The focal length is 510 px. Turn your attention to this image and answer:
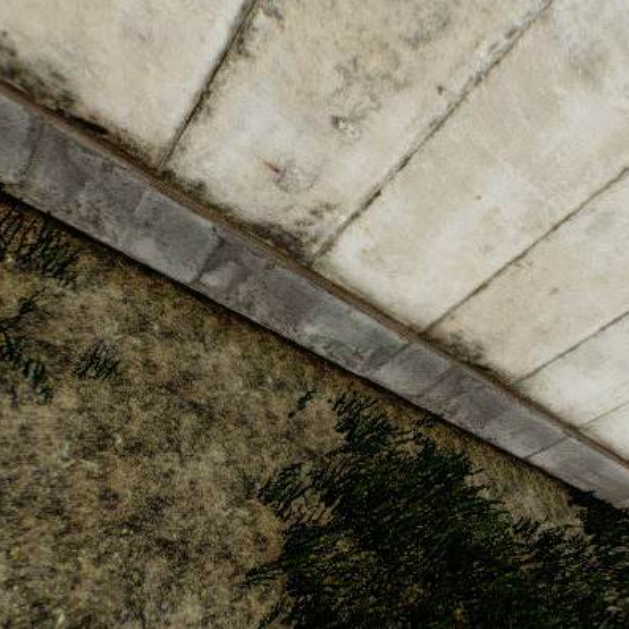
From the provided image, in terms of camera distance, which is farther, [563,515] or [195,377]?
[563,515]

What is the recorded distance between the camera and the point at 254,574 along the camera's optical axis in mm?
2938

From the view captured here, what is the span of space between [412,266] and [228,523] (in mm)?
2287

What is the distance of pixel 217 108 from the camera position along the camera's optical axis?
319 cm

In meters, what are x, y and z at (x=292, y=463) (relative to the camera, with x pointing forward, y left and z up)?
(3.55, 0.16, -1.07)

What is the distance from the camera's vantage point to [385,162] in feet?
11.1

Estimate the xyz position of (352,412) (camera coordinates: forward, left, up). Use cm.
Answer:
(461, -36, -92)

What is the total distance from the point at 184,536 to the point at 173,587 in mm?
292

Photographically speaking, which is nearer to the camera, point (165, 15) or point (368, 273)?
point (165, 15)

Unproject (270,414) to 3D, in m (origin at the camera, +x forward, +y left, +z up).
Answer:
(3.98, 0.35, -0.80)

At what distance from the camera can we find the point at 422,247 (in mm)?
3831

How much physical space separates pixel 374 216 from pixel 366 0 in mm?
1286

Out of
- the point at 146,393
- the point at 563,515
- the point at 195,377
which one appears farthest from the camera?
the point at 563,515

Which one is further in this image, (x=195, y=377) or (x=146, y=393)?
(x=195, y=377)

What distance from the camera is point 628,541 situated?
624cm

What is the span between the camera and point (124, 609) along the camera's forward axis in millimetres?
2519

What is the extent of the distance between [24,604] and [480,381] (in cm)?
392

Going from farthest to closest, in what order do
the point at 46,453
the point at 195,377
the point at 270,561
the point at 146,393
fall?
the point at 195,377 → the point at 146,393 → the point at 270,561 → the point at 46,453

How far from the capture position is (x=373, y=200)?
358cm

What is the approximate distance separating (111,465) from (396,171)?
2564mm

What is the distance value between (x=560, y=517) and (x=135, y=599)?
16.9 feet

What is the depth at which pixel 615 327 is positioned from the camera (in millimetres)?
4345

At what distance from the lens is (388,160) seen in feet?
11.1
